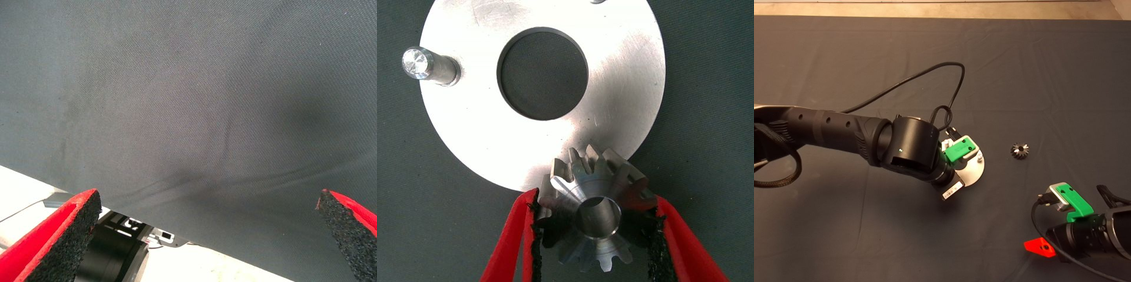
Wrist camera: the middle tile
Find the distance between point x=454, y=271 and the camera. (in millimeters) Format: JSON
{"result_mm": 148}
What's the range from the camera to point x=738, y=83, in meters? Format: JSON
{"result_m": 0.133}
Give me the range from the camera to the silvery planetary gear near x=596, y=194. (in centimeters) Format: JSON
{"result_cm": 7.7}
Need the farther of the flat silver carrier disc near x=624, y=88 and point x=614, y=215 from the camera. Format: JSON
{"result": "flat silver carrier disc near x=624, y=88"}
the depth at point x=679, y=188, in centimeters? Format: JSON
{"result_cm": 14.3}
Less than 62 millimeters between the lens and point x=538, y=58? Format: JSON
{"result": false}
